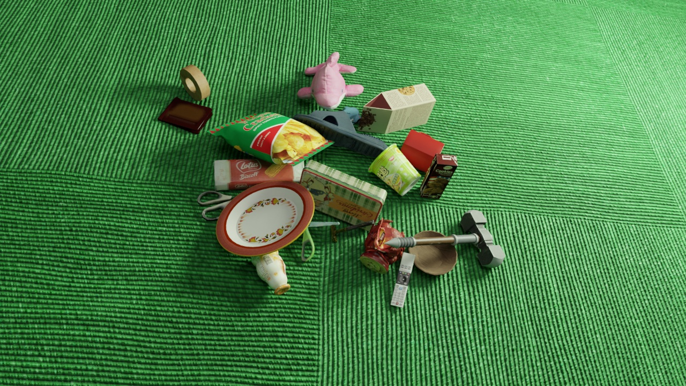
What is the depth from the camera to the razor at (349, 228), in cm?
115.2
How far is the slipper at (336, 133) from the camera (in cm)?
129.2
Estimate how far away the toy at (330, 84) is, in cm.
135.9
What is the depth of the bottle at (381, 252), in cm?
111.7
